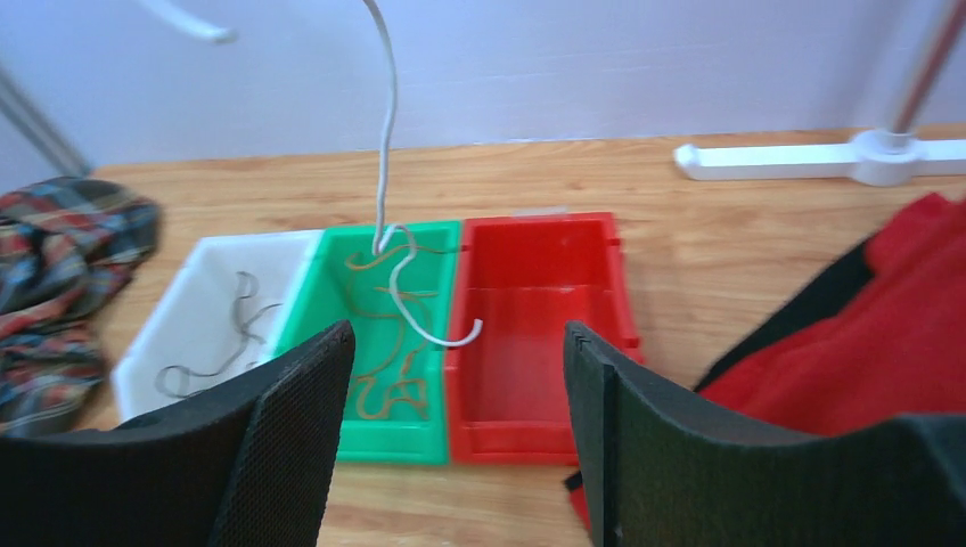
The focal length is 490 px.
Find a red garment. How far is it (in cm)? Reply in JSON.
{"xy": [870, 367], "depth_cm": 13.7}
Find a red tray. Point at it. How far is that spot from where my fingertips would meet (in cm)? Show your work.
Where the fingertips would meet: at (458, 335), depth ≈ 14.9 cm
Red tray: at (541, 262), depth ≈ 41.5 cm
Forward = object depth - fingertip depth = 41.5 - 14.9 = 26.6 cm
Right of the fingertips ≈ 5.9 cm
Down from the fingertips ≈ -2.6 cm
Total distance = √(forward² + right² + down²) = √(26.6² + 5.9² + (-2.6)²) = 27.4 cm
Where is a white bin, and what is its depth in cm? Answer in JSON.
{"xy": [189, 336], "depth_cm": 40.4}
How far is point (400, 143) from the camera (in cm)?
62.8
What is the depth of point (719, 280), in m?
0.42
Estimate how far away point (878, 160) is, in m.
0.45
